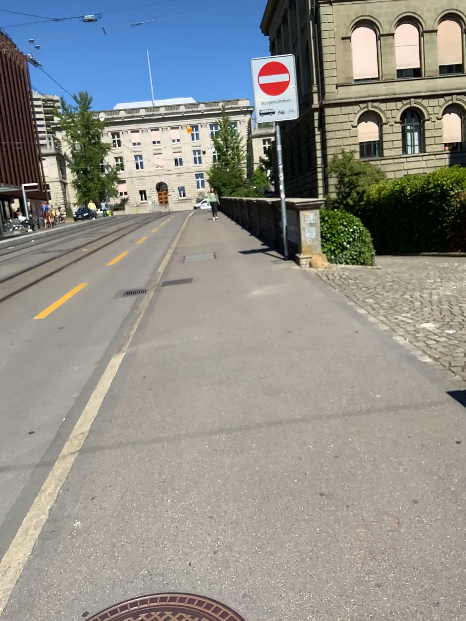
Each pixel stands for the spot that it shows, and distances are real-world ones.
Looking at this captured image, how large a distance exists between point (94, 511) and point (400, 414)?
1.77 metres

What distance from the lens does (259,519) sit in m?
2.21

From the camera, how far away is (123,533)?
2.23m

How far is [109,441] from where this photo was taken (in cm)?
308

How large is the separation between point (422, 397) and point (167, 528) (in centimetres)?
181

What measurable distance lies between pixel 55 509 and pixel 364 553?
1.45 m

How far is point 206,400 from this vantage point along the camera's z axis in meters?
3.53

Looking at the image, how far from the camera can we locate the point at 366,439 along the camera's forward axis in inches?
109

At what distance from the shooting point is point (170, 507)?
238 cm

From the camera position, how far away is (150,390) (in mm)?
3803

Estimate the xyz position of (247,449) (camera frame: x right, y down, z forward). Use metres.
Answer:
(0.07, 0.76, 2.81)

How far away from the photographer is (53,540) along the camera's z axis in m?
2.25

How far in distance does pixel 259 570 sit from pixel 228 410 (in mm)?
1446

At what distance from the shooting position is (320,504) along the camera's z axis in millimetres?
2256

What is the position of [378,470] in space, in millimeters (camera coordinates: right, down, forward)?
(683, 765, 2457)

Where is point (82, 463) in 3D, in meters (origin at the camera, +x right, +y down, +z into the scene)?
(-0.83, 0.85, 2.87)
